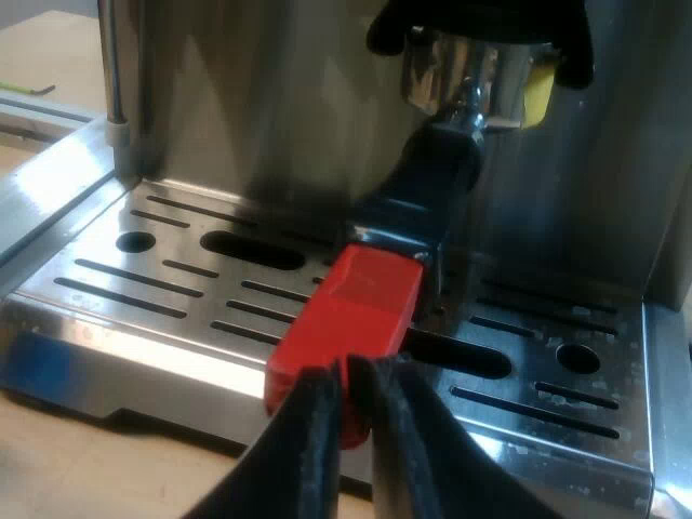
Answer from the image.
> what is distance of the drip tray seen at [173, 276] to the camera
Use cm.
33.2
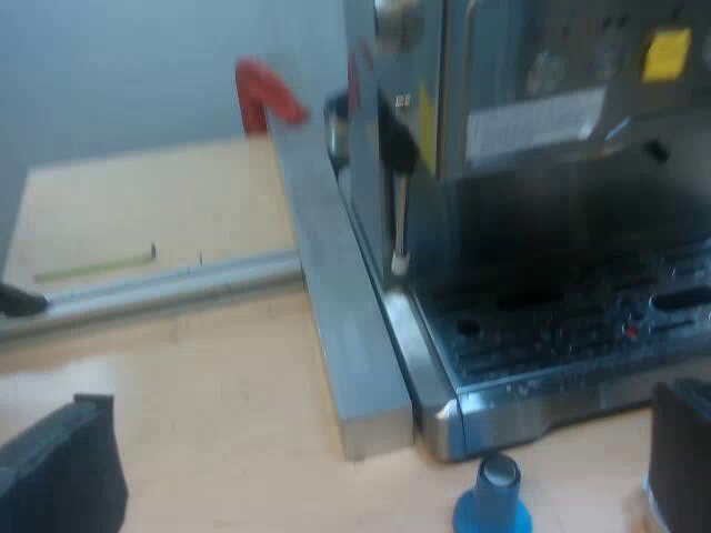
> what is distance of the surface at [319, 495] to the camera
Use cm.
46.8
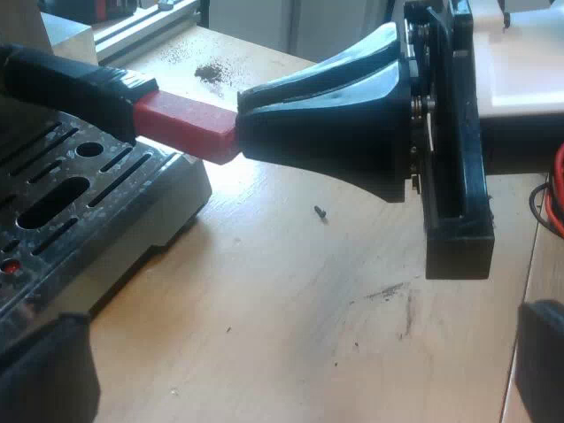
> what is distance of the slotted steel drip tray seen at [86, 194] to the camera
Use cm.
35.6
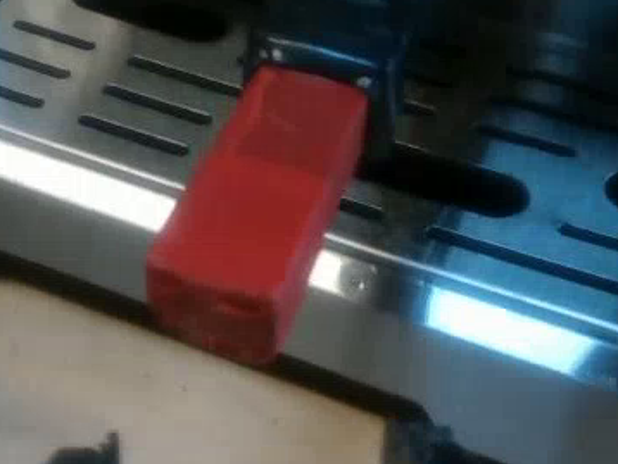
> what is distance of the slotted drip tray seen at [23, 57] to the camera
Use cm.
34.9
